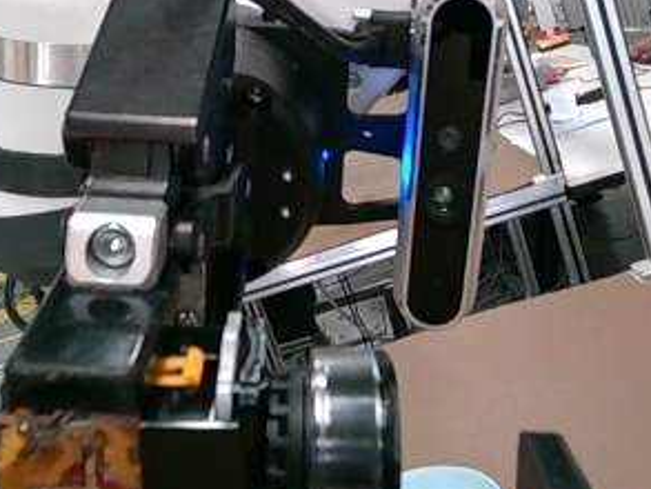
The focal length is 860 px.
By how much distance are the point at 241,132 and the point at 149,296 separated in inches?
3.68

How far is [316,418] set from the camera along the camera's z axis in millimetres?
208

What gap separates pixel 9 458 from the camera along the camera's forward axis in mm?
188

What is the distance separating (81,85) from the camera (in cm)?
22.8

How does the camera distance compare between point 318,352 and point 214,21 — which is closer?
point 318,352

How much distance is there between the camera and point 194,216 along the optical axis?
0.759 ft

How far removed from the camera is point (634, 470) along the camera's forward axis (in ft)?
2.877

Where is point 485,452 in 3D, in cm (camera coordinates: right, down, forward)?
(17.7, 22.7, 98.9)

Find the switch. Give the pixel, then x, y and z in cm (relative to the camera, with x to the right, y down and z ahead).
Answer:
[196,454], at (-2.8, 4.6, 19.6)

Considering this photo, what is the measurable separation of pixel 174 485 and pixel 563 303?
116.6cm

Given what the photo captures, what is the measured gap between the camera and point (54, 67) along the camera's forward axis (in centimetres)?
28.5

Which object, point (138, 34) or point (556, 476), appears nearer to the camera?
point (556, 476)

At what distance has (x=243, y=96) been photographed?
0.938 feet

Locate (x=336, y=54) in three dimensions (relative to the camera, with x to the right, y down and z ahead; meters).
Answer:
(0.004, -0.063, 0.281)

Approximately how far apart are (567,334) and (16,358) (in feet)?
3.570

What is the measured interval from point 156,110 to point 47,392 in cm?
7.7

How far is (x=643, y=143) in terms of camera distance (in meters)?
1.241

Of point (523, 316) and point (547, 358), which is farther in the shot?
point (523, 316)
